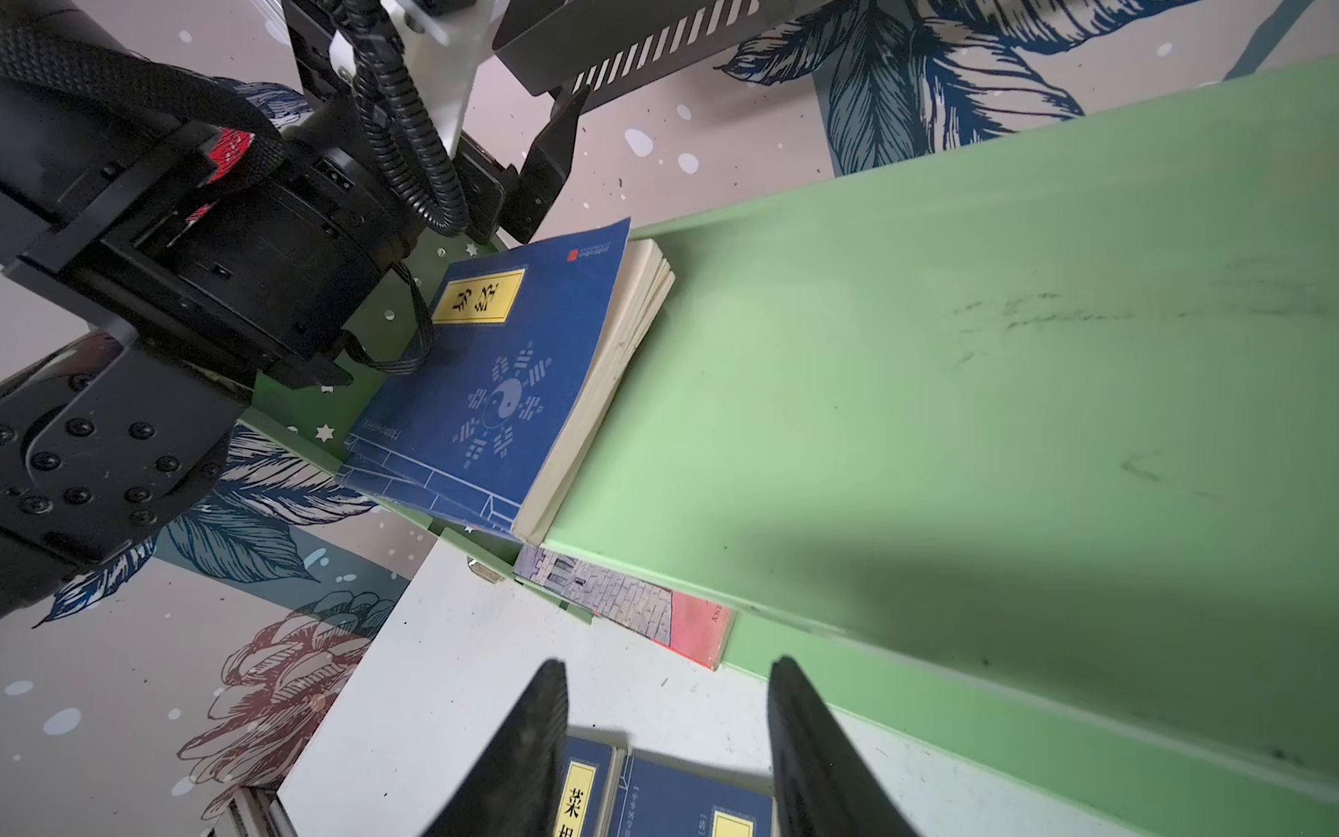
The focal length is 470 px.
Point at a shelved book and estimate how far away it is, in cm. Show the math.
Pixel: (471, 434)
Edges: (432, 513), (573, 234)
Size in pixels = √((573 - 432)² + (513 - 234)²) = 313 px
Actual size ≈ 13.7 cm
Distance = focal length × actual size / size in pixels = 470 × 13.7 / 313 = 20.6 cm
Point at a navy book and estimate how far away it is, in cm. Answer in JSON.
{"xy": [667, 803], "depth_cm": 34.9}
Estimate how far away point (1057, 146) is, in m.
0.173
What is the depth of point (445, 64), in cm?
17.3
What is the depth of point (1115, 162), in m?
0.157
